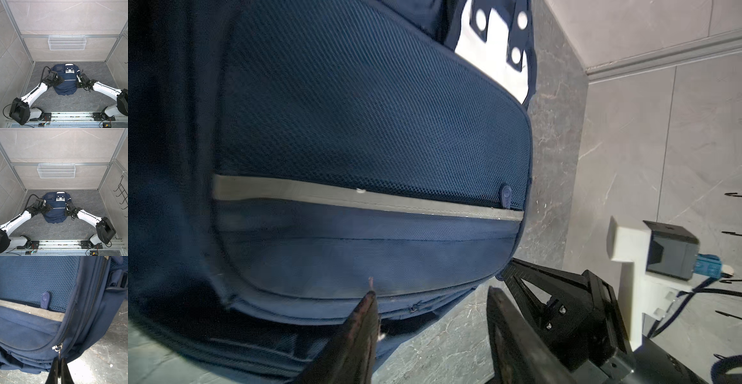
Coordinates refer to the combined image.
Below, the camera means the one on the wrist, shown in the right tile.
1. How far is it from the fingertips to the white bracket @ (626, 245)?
161 mm away.
